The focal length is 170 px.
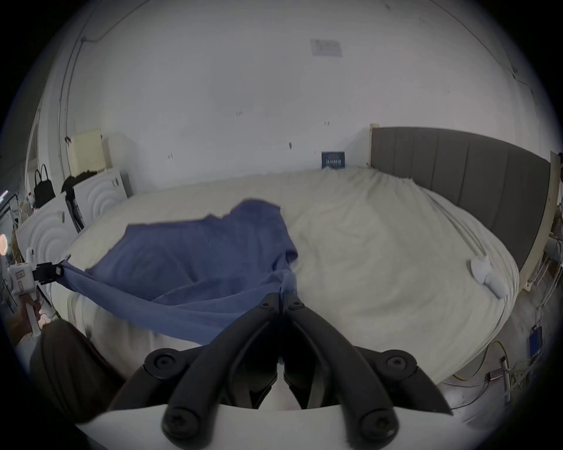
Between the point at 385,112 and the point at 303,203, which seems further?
the point at 385,112

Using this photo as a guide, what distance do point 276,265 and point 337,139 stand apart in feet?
3.674

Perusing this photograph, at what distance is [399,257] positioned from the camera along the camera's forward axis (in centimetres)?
29.0

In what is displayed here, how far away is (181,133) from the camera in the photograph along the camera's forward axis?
1029 mm

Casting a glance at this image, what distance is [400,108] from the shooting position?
880 millimetres

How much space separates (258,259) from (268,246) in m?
0.037

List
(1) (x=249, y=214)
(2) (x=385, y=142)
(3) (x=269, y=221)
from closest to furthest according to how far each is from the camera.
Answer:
(3) (x=269, y=221) < (1) (x=249, y=214) < (2) (x=385, y=142)

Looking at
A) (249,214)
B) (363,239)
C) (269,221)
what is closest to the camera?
(363,239)

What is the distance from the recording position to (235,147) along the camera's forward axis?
1.103 metres

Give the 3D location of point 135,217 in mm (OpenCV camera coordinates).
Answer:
(-727, -38, 617)

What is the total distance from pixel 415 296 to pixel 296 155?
1.126 metres

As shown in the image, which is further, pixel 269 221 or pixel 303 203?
pixel 303 203

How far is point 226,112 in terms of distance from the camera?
3.196 ft

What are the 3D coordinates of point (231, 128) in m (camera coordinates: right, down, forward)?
(-0.361, -0.699, 1.032)

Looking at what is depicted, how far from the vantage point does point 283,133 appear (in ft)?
3.469

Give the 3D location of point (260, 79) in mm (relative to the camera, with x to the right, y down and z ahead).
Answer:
(-147, -1015, 856)

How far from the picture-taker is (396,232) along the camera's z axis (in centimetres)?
35.9

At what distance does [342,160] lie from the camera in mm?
1136

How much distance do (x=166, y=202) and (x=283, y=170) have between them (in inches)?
32.51

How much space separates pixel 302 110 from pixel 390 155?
25.89 inches

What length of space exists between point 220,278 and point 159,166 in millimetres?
1438

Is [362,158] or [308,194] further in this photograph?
[362,158]

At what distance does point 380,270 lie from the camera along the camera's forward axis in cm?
27.5
